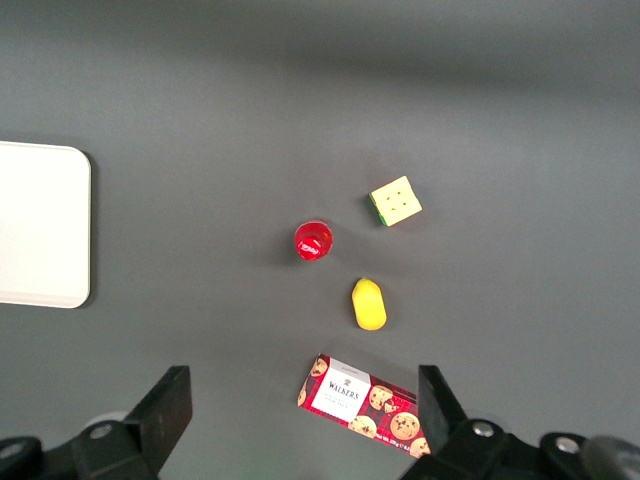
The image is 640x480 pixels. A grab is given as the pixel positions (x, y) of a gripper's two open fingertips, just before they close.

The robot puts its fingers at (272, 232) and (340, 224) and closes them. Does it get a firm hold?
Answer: No

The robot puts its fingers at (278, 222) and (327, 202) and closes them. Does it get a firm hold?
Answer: No

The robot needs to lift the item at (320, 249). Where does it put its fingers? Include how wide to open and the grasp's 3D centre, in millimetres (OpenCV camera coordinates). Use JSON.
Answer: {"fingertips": [[288, 248], [337, 232]], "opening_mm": 68, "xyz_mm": [-15, 0, 502]}

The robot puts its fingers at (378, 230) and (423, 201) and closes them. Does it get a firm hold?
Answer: Yes

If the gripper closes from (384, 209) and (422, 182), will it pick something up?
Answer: No

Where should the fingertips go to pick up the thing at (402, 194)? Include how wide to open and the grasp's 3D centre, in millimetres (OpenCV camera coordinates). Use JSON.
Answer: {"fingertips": [[369, 212], [415, 189]], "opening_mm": 75, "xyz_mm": [101, -58, 571]}

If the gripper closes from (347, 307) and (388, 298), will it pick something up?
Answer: Yes

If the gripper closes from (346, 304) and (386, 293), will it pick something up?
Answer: Yes

